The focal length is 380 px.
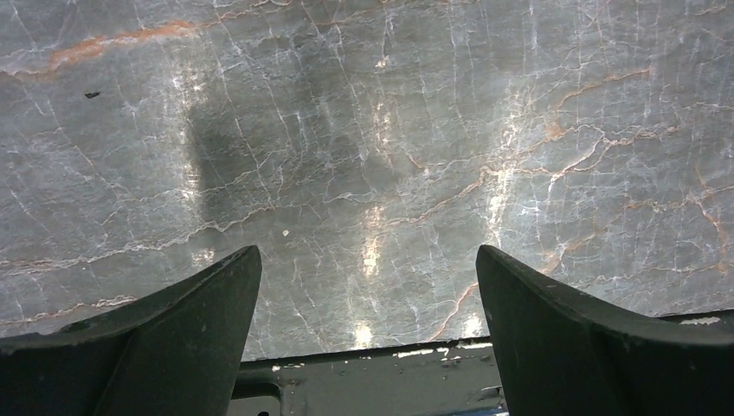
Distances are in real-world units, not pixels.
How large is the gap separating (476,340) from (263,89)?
19.9 centimetres

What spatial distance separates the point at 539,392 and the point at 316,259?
0.126 meters

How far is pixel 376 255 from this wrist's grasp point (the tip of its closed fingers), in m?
0.057

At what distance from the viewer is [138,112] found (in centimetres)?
15.4

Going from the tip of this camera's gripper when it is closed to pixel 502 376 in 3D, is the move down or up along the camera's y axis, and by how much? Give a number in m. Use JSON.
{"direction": "down", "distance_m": 0.036}

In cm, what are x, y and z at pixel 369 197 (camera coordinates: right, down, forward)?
(-0.2, -0.6, 19.3)

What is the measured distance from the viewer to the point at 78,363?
5.7 cm

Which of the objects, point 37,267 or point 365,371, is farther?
point 365,371

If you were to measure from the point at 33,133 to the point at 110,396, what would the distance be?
0.136 metres

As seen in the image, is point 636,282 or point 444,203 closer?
point 444,203

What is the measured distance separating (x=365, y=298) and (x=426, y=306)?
0.129ft

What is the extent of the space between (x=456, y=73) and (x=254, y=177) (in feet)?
0.360

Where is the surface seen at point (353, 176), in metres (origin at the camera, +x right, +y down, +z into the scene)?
(-0.010, -0.016, 0.187)

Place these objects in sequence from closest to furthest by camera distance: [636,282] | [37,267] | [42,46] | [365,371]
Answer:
[42,46] → [37,267] → [365,371] → [636,282]

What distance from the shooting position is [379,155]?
187 millimetres

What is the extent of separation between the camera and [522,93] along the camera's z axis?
19.6 centimetres

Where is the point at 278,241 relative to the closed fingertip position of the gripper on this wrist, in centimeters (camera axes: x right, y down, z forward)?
(-4.5, -0.2, 3.9)

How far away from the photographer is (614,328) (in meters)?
0.071

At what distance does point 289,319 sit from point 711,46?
0.953 feet

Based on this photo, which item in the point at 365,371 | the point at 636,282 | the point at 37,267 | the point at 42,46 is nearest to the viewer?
the point at 42,46

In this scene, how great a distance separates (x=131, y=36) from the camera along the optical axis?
0.144m

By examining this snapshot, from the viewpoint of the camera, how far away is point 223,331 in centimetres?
11.2

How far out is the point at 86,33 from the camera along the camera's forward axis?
0.461 feet

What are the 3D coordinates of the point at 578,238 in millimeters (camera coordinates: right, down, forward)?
(133, 19, 241)

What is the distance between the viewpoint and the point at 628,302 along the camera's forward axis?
0.275m

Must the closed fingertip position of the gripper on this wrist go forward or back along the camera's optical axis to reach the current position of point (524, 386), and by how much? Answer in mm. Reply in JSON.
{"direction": "back", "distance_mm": 44}
